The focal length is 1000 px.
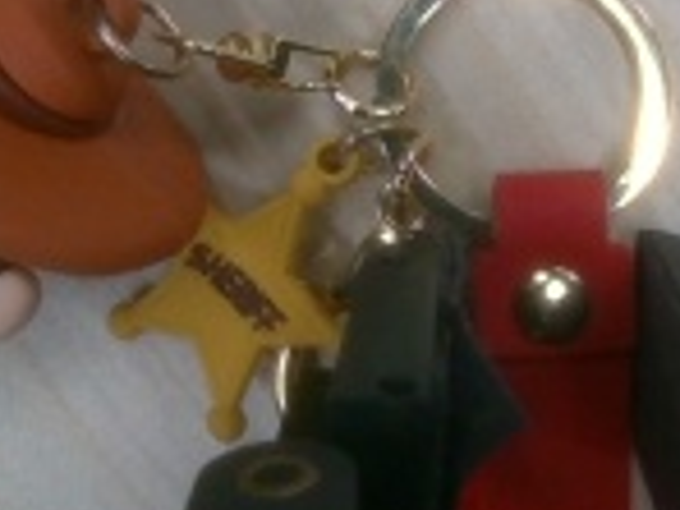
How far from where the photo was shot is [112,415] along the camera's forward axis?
0.12m

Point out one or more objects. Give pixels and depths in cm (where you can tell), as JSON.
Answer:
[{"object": "metal ring", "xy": [562, 43]}, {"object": "yellow sheriff star", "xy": [241, 300], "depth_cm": 10.6}]

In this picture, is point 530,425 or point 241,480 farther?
point 530,425

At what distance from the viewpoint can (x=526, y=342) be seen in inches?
3.49

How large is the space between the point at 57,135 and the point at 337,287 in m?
0.03

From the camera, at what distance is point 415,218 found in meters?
0.10

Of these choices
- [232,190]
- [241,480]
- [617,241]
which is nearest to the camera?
[241,480]

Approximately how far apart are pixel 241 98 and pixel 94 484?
0.05 meters

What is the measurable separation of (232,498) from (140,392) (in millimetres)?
52

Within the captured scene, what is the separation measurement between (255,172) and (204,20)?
1.7 centimetres

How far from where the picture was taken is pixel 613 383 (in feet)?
0.29

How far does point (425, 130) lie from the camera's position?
0.342 ft

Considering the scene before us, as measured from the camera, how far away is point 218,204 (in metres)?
0.11

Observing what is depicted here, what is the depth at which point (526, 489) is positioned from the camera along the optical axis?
0.09 metres

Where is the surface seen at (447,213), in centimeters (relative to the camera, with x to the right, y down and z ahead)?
(1.0, -0.4, 9.3)

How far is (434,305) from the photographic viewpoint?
82 mm

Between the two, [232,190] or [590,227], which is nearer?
[590,227]

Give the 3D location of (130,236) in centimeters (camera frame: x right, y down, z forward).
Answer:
(-1.8, -0.2, 9.2)
